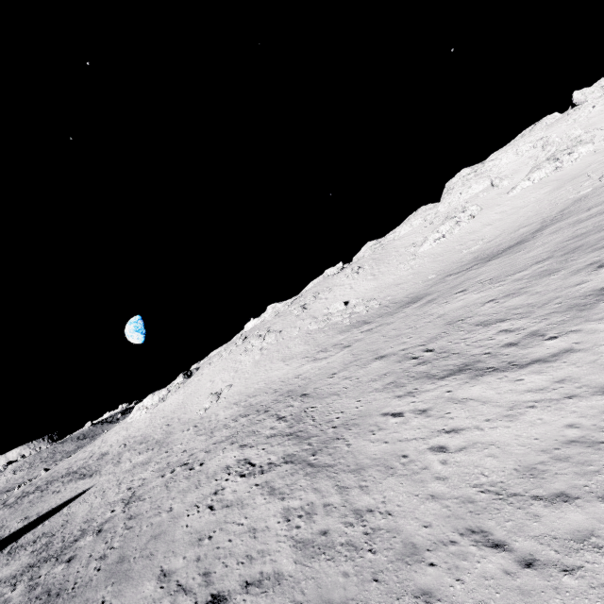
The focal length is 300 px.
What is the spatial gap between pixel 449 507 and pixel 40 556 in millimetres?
28096

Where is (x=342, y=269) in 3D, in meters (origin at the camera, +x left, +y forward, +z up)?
(-8.70, 65.50, 7.06)

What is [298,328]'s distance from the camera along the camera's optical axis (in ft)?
148

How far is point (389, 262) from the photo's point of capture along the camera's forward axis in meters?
53.1

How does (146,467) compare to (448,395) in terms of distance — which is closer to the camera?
(448,395)

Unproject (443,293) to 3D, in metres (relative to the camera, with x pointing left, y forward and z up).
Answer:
(-13.80, 29.55, 0.88)

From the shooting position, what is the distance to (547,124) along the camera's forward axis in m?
58.9

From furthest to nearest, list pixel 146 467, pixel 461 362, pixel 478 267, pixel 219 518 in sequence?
1. pixel 478 267
2. pixel 146 467
3. pixel 461 362
4. pixel 219 518

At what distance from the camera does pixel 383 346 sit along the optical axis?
79.1ft

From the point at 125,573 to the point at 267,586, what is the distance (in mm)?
8141

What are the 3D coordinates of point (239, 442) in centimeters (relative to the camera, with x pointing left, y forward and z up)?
(448, 2155, -1000)

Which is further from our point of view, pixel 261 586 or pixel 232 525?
pixel 232 525

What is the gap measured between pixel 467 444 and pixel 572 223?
27.2m

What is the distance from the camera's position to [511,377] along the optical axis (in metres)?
12.8

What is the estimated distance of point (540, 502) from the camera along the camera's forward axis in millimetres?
7684

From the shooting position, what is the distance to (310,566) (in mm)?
9156

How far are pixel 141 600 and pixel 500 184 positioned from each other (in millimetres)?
65108

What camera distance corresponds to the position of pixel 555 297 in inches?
650

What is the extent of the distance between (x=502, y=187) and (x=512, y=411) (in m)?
54.3

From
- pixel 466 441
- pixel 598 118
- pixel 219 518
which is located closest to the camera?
pixel 466 441

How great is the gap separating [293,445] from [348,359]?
1082cm

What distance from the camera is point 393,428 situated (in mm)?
13711

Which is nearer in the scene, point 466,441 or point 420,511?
point 420,511
